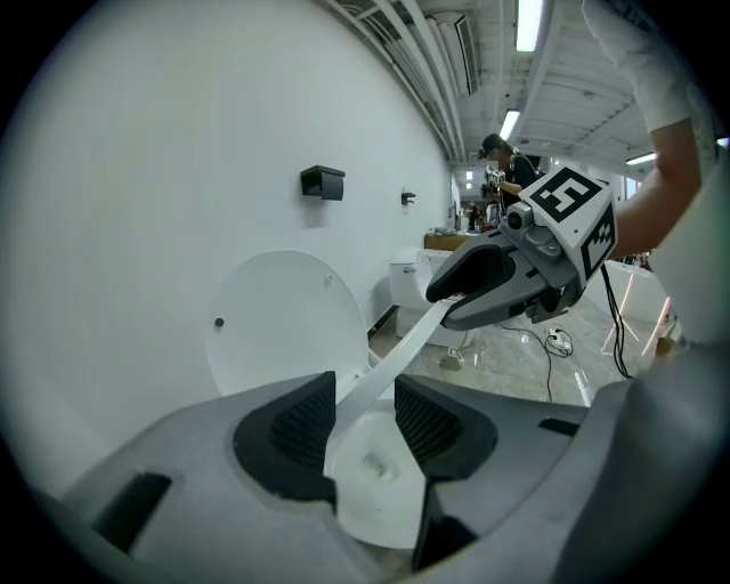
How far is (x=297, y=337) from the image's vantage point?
0.364 m

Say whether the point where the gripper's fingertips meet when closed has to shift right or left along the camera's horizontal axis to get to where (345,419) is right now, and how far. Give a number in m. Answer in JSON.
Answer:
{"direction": "left", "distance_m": 0.019}

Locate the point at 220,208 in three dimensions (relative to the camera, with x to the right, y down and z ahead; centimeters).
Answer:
(-44.0, -25.5, 41.2)

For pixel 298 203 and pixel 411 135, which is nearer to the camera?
pixel 298 203

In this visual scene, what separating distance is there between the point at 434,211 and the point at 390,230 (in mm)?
1795

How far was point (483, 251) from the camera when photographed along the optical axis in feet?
0.538

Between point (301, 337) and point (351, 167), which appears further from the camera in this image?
point (351, 167)

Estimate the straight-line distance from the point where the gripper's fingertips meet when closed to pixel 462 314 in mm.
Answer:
89

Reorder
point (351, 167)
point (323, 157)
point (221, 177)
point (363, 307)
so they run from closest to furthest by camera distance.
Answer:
point (221, 177) < point (323, 157) < point (351, 167) < point (363, 307)

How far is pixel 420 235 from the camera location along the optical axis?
2.124 m

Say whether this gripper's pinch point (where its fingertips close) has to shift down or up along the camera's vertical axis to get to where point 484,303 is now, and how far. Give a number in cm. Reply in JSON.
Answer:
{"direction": "up", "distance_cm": 4.2}

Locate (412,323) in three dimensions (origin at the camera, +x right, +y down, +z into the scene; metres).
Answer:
(0.376, 0.253, 1.288)

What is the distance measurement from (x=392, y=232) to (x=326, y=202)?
2.581ft

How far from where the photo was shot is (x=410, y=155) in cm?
156.5

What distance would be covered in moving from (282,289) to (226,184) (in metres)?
0.428

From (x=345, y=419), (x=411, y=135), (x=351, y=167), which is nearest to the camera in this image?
(x=345, y=419)

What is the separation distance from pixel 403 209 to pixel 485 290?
1.643 meters

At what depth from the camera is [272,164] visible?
1.679 feet

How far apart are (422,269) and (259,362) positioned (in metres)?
1.088

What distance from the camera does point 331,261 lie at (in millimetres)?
873

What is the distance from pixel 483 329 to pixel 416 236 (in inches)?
50.47

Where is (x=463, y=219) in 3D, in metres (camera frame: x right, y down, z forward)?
(3.389, -2.409, 5.128)

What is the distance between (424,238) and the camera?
230.5 centimetres

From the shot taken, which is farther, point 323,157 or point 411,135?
point 411,135

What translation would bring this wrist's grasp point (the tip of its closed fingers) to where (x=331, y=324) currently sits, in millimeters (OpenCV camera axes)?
(-89, 33, 318)

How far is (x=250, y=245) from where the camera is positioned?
52.2 cm

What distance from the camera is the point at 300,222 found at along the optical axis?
2.227 ft
